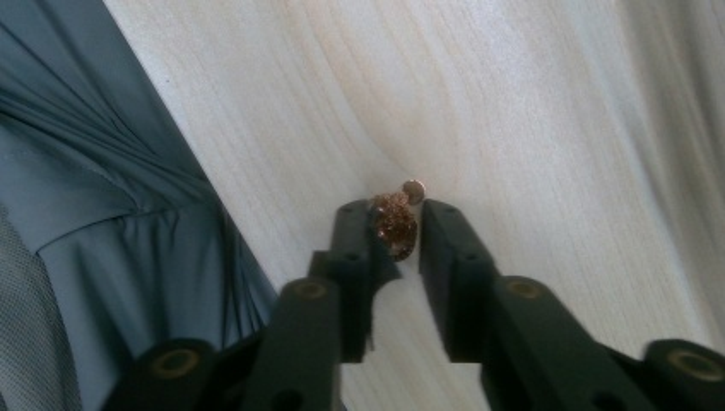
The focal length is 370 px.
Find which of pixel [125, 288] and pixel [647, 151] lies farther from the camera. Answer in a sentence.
Comparing pixel [647, 151] and pixel [125, 288], the more distant object is pixel [125, 288].
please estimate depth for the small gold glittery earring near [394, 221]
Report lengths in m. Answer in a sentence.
The distance from the camera to the small gold glittery earring near [394, 221] is 0.09m.
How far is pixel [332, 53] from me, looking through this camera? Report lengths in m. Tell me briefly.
The z-distance from the camera to pixel [332, 53] is 0.10m.
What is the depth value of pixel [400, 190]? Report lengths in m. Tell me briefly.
The photo places pixel [400, 190] at a depth of 0.11m.
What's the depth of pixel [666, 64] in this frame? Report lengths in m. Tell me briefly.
The distance between the lens and pixel [666, 64] is 0.10m.
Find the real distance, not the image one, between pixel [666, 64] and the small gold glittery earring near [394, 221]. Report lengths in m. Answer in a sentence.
In the real scene, pixel [666, 64] and the small gold glittery earring near [394, 221] are separated by 0.08m, point to point.
